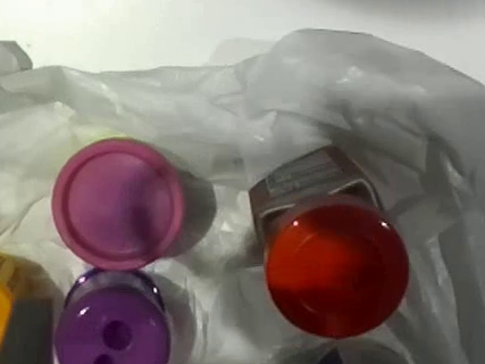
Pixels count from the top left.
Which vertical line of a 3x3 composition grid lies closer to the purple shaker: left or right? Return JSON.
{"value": "left"}
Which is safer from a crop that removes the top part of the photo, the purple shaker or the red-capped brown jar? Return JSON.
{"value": "the purple shaker"}
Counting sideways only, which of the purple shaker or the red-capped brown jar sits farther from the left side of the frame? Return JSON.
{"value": "the red-capped brown jar"}
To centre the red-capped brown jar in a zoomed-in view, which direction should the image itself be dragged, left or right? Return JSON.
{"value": "left"}
